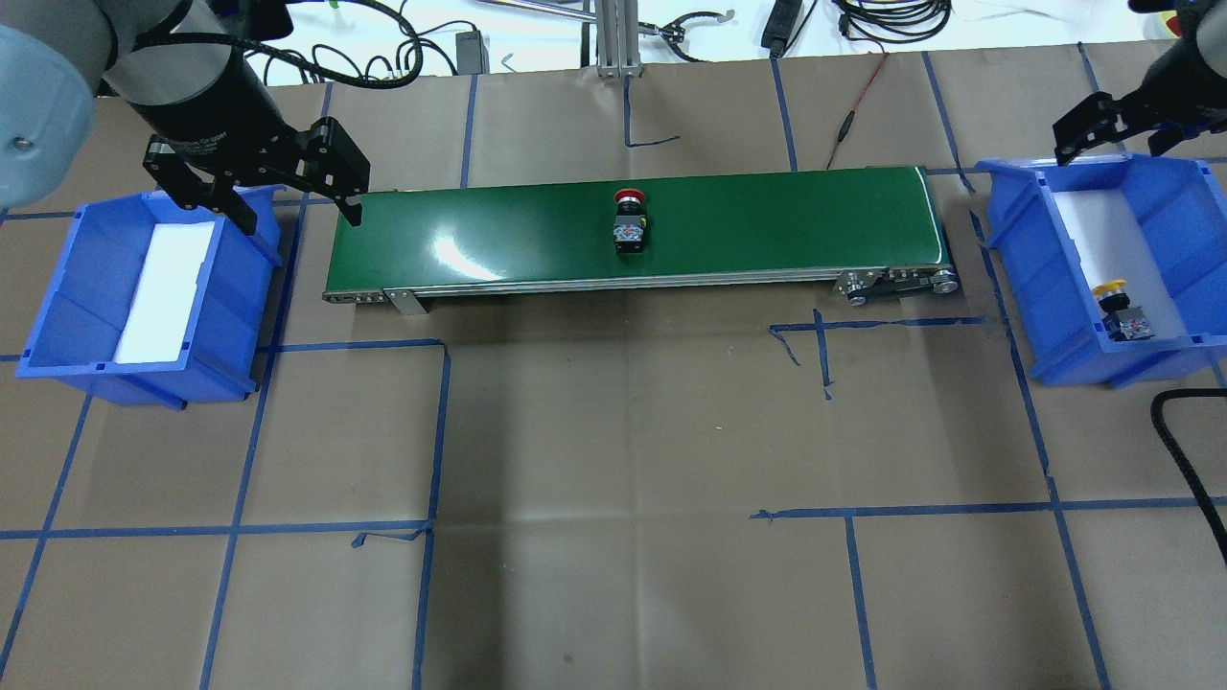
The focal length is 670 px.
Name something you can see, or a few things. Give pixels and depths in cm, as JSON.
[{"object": "yellow push button", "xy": [1123, 323], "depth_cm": 79.5}, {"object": "red black wire pair", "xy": [847, 122], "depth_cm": 100.8}, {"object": "black power adapter", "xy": [472, 51], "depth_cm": 120.9}, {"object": "aluminium frame post", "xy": [616, 21], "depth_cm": 97.4}]
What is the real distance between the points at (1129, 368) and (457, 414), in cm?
80.6
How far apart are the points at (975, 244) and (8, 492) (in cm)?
129.4
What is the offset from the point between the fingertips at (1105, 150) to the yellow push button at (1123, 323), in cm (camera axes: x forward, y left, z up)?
12.0, -11.0, -17.0
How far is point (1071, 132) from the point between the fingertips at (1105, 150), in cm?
9.8
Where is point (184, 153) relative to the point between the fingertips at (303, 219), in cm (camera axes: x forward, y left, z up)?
-13.0, 1.8, 2.0
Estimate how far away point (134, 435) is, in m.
0.867
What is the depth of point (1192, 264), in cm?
80.0
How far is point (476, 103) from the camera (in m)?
1.067
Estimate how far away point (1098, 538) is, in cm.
75.0
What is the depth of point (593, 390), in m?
0.858
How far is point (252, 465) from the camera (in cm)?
83.6
